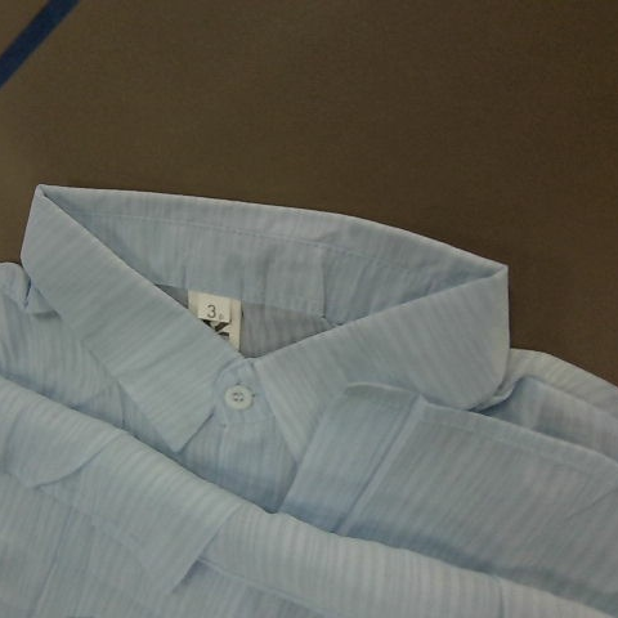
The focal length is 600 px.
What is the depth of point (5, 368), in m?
0.293
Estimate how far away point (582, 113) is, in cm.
20.3
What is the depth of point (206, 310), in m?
0.259
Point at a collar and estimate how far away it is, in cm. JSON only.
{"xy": [413, 303], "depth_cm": 22.3}
